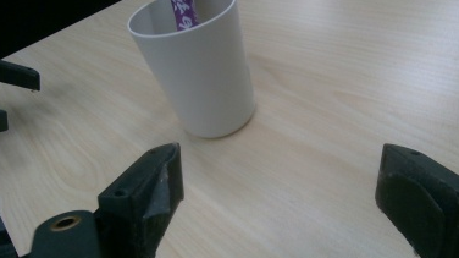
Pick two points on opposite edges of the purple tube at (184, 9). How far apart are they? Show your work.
True size ≈ 1.3 cm
Edge pixels: (174, 12), (193, 7)
Size in the image = √((193 - 174)² + (12 - 7)²) = 20 px
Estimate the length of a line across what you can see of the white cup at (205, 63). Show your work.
True size ≈ 6.5 cm
Edge pixels: (154, 73), (244, 56)
Size in the image = √((244 - 154)² + (73 - 56)²) = 92 px
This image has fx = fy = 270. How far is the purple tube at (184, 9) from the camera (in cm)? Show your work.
Distance = focal length · true size / size in the image = 270 · 1.3 / 20 = 17.6 cm
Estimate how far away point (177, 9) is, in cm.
17.5
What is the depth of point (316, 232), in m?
0.163
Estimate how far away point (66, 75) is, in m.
0.365
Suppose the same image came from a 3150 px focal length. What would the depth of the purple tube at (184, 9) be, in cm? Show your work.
Distance = focal length · true size / size in the image = 3150 · 1.3 / 20 = 204.8 cm
